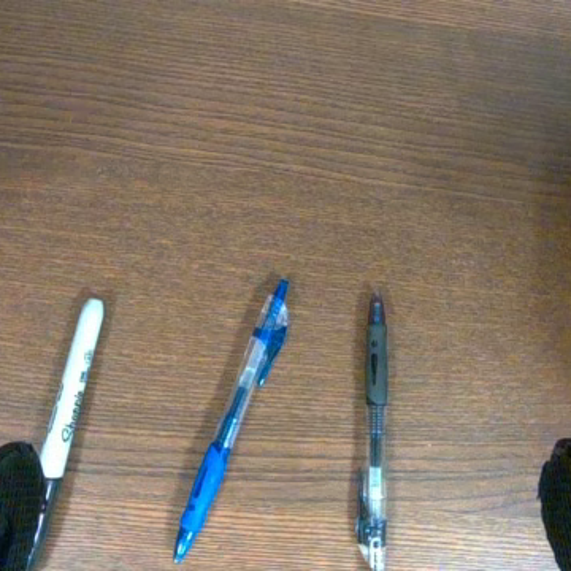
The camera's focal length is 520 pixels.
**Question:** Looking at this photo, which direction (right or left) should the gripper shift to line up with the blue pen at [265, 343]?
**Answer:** left

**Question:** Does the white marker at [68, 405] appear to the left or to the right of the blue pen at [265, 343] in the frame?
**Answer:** left

